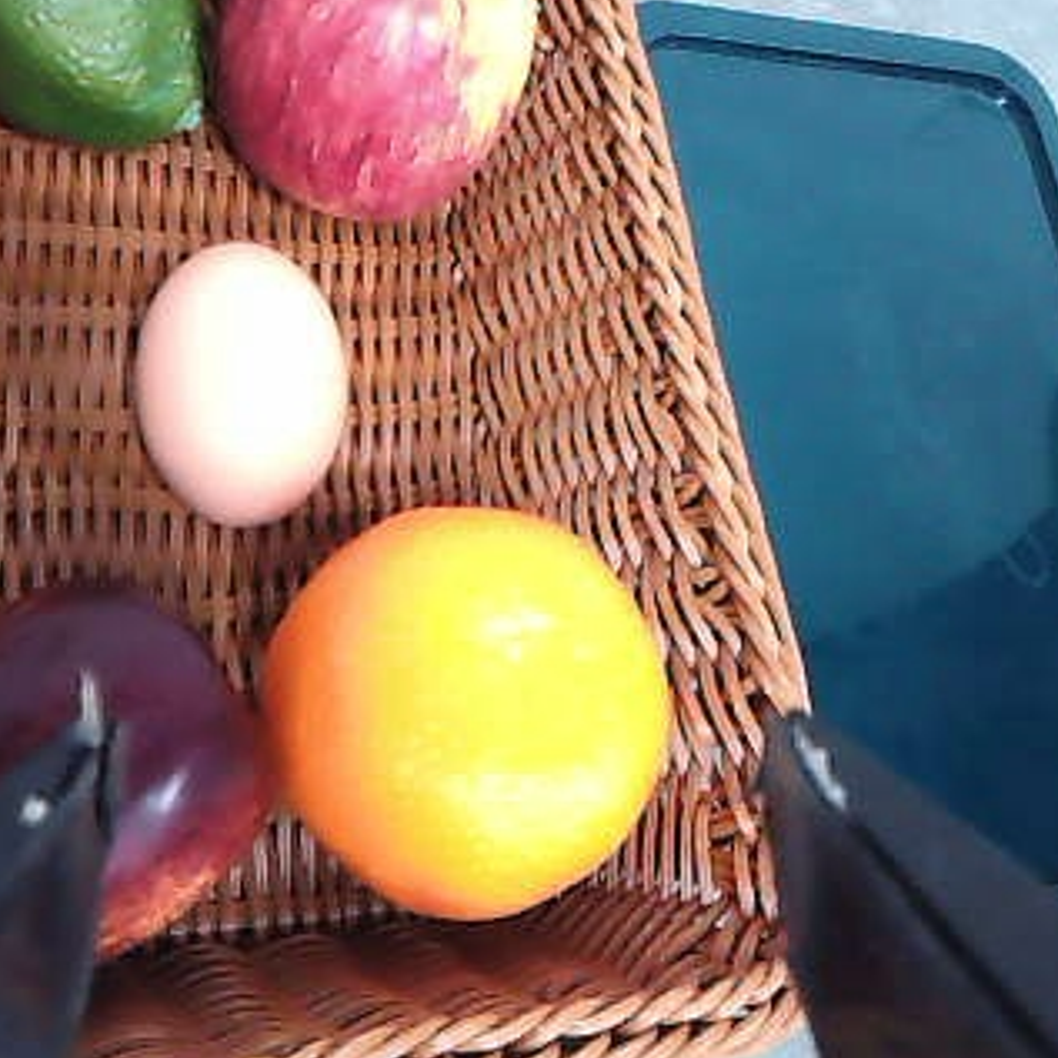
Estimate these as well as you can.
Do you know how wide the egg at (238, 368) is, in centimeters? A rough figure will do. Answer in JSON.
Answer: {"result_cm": 4}
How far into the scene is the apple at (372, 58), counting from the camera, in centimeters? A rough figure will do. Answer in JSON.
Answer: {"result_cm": 32}
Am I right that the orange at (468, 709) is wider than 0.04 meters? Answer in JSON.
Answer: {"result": true}
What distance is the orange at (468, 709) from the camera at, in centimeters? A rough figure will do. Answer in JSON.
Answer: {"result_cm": 27}
